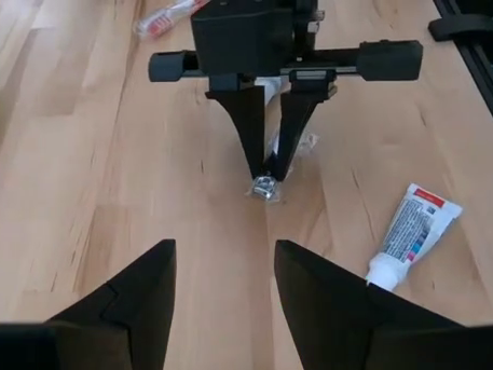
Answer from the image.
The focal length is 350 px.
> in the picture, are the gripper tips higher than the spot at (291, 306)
Yes
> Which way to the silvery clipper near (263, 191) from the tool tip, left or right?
Right
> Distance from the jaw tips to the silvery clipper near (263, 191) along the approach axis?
6.5 inches
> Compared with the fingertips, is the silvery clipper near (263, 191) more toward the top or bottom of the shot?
Top
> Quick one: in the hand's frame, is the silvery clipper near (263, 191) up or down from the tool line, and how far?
Down by 1.3 inches
